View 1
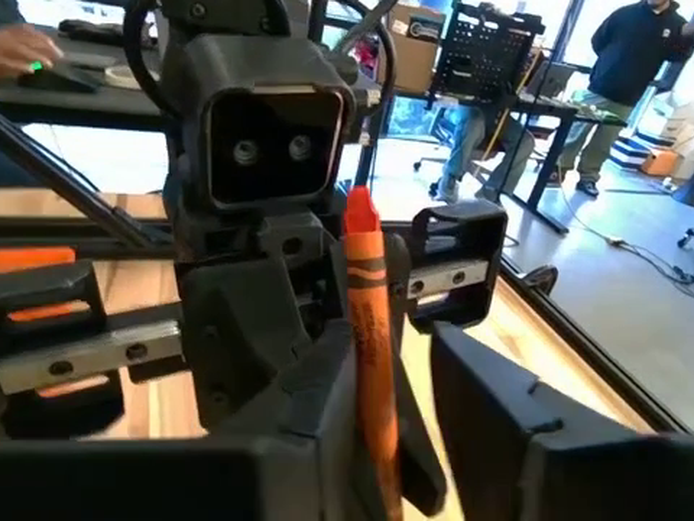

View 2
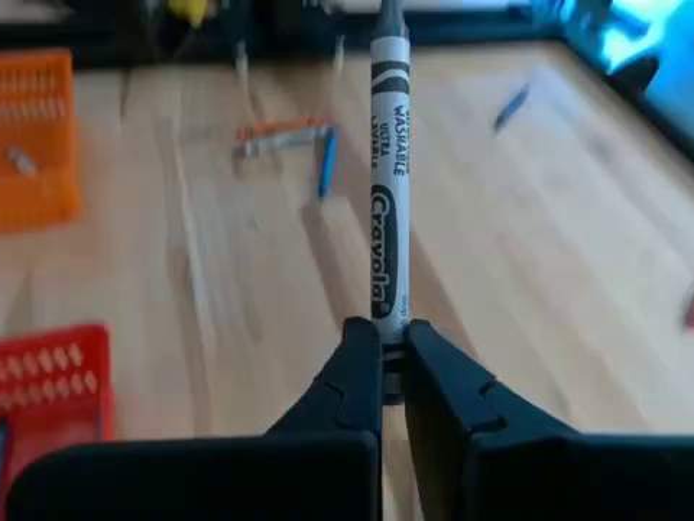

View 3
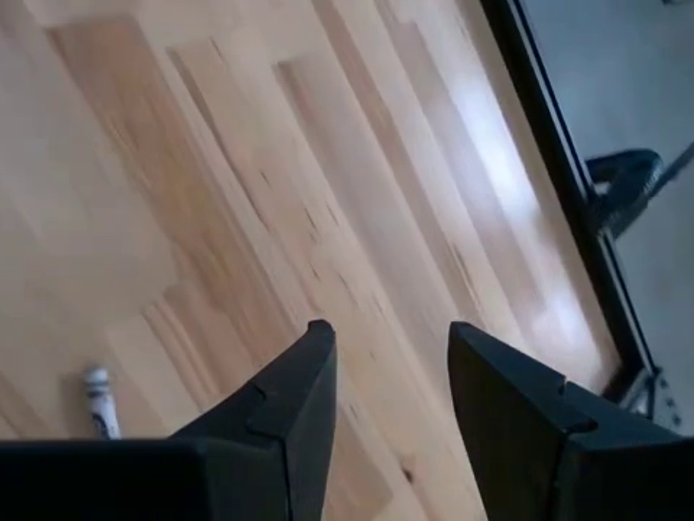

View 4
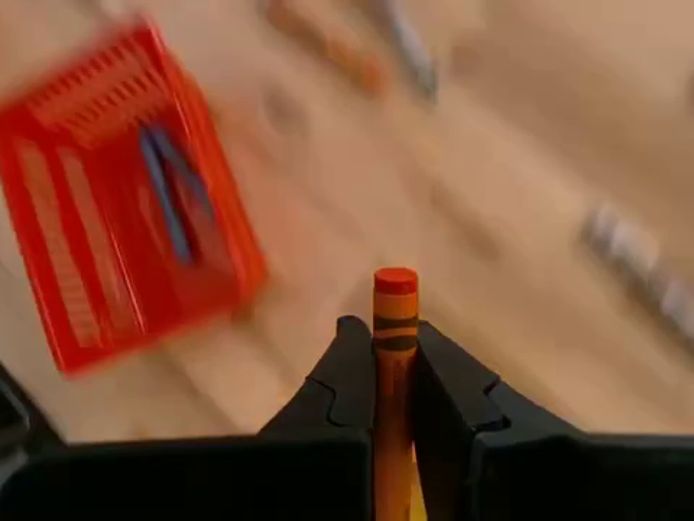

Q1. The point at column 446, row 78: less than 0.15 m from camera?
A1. No.

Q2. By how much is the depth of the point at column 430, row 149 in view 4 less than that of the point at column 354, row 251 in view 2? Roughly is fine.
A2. 0.12 m.

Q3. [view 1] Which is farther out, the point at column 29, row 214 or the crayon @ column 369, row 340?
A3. The point at column 29, row 214.

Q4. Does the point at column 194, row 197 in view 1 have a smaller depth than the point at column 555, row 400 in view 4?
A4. Yes.

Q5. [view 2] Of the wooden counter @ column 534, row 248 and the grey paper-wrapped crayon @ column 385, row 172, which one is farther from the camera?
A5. The wooden counter.

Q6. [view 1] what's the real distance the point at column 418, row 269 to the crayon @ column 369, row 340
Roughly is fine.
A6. Roughly 0.09 m.

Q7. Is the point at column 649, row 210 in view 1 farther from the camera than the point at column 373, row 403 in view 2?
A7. Yes.

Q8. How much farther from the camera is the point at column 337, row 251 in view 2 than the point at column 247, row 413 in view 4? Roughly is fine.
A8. 0.09 m.

